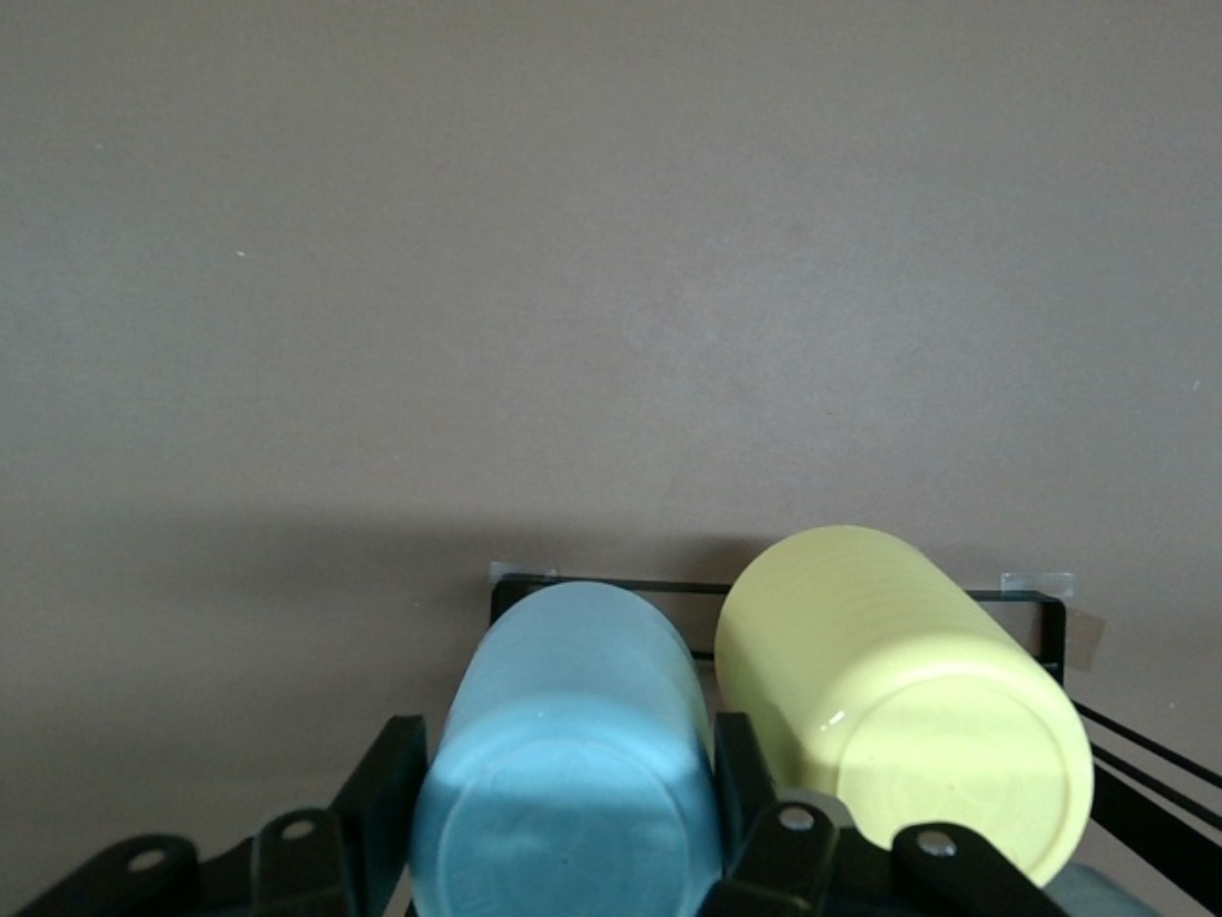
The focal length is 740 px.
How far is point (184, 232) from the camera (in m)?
0.288
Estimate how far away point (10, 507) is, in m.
0.291
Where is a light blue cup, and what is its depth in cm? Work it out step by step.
Position in the image: (566, 803)
Endpoints: (438, 749), (705, 749)
Span in pixels = 705 - 438 = 267 px
True span ~ 5.1 cm
Depth = focal length * true span / span in pixels = 740 * 5.1 / 267 = 14.1 cm
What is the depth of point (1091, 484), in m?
0.305
